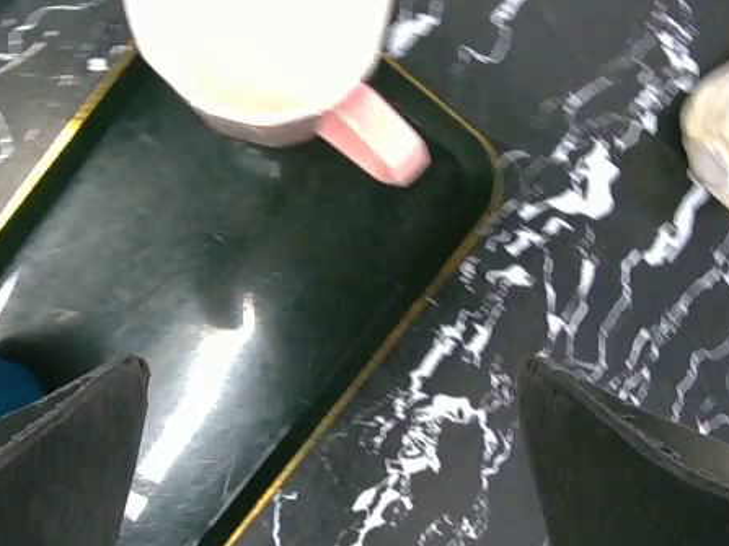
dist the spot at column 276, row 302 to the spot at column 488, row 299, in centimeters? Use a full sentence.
A string stretched from the spot at column 276, row 302 to the spot at column 488, row 299 would measure 11.2 cm.

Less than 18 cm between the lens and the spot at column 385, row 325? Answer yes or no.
no

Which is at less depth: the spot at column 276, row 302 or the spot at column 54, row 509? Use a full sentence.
The nearer to the camera, of the spot at column 276, row 302 and the spot at column 54, row 509, is the spot at column 54, row 509.

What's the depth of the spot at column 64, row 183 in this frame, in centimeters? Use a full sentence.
The camera depth at the spot at column 64, row 183 is 30.7 cm.

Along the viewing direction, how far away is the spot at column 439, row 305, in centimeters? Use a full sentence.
The spot at column 439, row 305 lies at roughly 33.9 cm from the camera.

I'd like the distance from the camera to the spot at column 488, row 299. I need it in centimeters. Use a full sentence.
The spot at column 488, row 299 has a depth from the camera of 34.2 cm.

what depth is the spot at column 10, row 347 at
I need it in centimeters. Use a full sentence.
Looking through the camera, the spot at column 10, row 347 is about 31.3 cm away.

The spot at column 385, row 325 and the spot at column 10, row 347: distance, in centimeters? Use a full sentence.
The straight-line distance between the spot at column 385, row 325 and the spot at column 10, row 347 is 19.0 cm.

